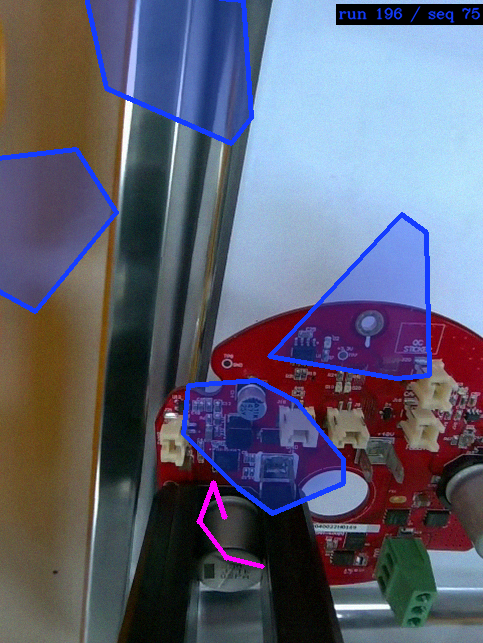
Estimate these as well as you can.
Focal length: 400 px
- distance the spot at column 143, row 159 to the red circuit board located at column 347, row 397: 7.3 cm
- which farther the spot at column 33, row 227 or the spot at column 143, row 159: The spot at column 33, row 227
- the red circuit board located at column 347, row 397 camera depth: 10.0 cm
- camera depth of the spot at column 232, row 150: 10.5 cm
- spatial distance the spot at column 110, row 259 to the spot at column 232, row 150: 4.6 cm
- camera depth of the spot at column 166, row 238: 8.6 cm
